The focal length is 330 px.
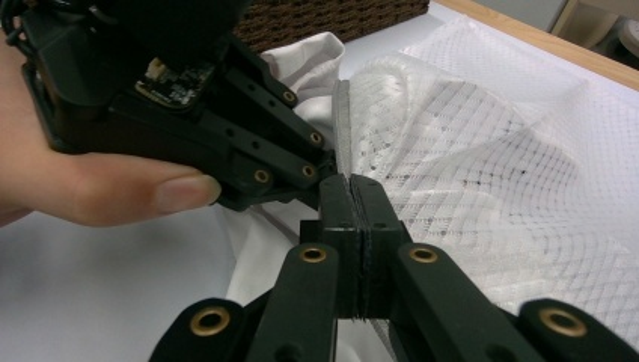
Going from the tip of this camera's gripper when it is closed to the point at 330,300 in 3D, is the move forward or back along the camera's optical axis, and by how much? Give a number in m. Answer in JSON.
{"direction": "back", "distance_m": 0.044}

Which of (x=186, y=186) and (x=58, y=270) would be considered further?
(x=58, y=270)

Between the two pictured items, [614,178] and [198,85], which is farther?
[614,178]

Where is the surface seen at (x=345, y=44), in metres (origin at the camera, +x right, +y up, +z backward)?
(0.029, 0.146, -0.351)

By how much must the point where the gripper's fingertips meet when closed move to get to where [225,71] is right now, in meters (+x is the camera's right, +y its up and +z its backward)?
(-0.041, 0.045, -0.002)

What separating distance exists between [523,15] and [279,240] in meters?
1.46

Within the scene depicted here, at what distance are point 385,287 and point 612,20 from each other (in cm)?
192.3

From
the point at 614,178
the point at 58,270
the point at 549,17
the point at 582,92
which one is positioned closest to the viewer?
the point at 58,270

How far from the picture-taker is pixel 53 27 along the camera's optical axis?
74 mm

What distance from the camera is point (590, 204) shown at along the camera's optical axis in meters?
0.21

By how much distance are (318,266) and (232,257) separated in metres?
0.13

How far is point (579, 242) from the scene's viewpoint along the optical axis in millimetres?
190

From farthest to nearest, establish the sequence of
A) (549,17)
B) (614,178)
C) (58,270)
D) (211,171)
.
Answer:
1. (549,17)
2. (614,178)
3. (58,270)
4. (211,171)

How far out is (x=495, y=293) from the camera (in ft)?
0.51

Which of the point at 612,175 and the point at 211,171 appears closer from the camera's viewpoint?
the point at 211,171

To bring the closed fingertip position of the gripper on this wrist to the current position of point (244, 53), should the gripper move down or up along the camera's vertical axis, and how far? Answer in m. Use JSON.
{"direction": "up", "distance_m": 0.054}

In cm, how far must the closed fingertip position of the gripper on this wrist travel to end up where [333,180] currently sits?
1.9

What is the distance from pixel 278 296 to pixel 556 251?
0.18 m

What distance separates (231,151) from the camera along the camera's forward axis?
0.09 m

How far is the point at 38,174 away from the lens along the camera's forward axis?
0.08 m

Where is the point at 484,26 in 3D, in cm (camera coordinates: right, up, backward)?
(19.1, 17.8, -37.6)

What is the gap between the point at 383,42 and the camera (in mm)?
354

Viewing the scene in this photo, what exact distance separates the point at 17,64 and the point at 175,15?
5.7 cm

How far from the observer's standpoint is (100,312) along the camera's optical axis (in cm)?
17.4

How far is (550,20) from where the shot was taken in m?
1.18

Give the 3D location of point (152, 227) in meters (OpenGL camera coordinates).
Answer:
(-0.106, -0.030, -0.208)

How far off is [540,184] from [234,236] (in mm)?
195
